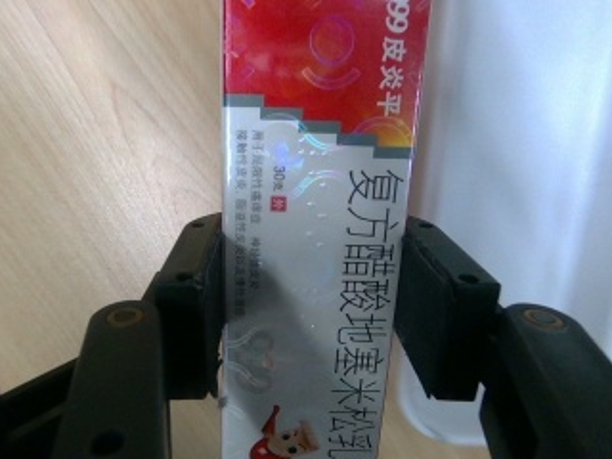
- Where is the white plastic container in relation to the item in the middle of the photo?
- The white plastic container is to the right of the red and white box.
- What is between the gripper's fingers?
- a red and white box with Chinese writing
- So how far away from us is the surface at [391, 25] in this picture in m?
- 0.082 m
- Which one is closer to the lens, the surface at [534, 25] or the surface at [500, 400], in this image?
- the surface at [500, 400]
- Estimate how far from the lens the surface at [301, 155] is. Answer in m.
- 0.087 m
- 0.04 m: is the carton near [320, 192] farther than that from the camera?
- yep
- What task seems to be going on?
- picking up a medicine box
